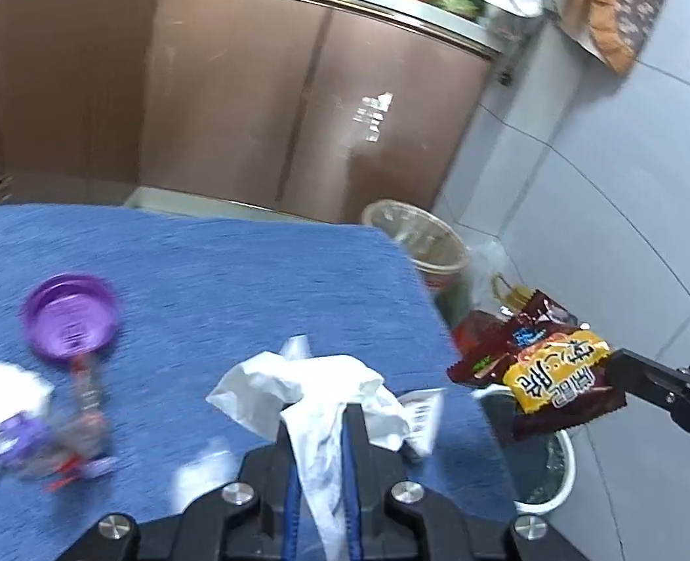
**Question:** Estimate the camera's range to pixel <172, 324>.
**Answer:** 313 mm.

**Question:** Determine whether pixel <117, 428> is positioned farther from the camera than pixel <292, 365>. (yes/no)
**Answer:** Yes.

**Question:** Along the viewing direction, how far away is pixel <257, 139>?
**Answer:** 1064 mm.

**Question:** What depth does the camera see pixel <164, 407> at?
**Answer:** 256 mm.

**Question:** Looking at this photo, what's the depth of pixel <623, 275>?
**Answer:** 605 mm.

**Question:** Pixel <142, 237> is how far from pixel <117, 428>?
**Answer:** 216 mm.

**Question:** how about pixel <142, 237>, is it farther than 900 mm from the camera
(yes/no)
**Answer:** No.

**Question:** If I drew a straight line from pixel <623, 275> to pixel <257, 139>, how long would it be?
**Answer:** 954 mm.

